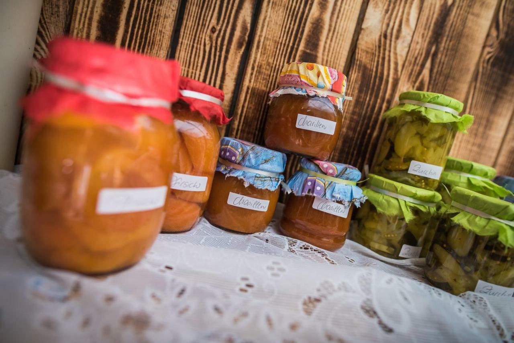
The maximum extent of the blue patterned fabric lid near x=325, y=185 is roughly 0.088 m.
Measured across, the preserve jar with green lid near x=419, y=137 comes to 0.093 m.
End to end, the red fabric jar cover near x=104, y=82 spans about 0.098 m.
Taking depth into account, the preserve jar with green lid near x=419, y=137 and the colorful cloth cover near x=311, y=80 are 0.154 m apart.
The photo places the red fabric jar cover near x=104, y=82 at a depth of 0.222 m.
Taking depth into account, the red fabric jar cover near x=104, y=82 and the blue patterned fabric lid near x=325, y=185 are 0.260 m apart.
